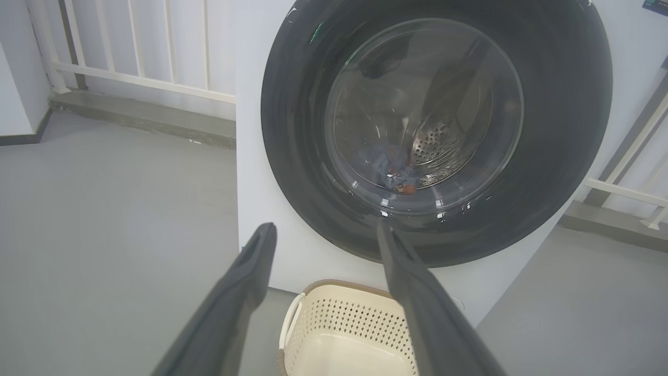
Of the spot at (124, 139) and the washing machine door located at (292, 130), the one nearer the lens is the washing machine door located at (292, 130).
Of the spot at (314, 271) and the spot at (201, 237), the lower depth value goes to the spot at (314, 271).
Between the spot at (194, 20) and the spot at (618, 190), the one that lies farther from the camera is the spot at (618, 190).
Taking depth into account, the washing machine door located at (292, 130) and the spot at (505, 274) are 50 centimeters apart.
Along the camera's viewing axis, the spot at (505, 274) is 51 centimeters out.
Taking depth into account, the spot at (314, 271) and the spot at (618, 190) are 169 centimeters apart.
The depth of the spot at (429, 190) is 48 centimeters.
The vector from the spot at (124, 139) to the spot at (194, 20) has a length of 66 centimeters.
